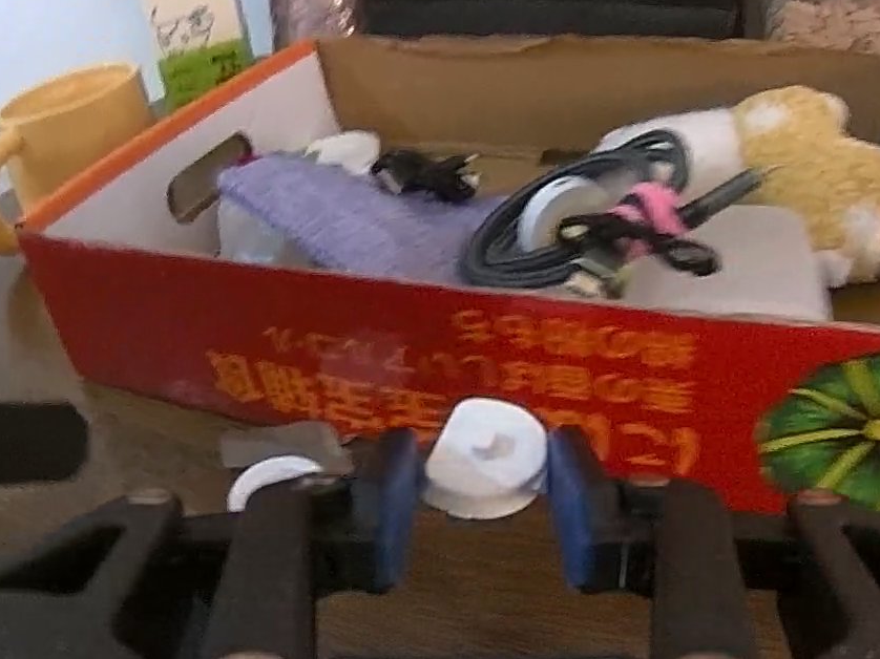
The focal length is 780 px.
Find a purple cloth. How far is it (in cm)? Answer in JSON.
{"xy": [336, 216], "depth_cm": 26.6}
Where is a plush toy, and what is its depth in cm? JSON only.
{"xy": [850, 192], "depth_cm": 26.6}
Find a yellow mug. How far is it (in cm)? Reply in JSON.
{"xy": [68, 122], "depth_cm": 37.7}
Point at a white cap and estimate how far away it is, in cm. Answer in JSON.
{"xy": [488, 453], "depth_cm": 12.7}
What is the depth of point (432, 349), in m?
0.205
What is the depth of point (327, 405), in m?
0.235
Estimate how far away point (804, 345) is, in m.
0.165
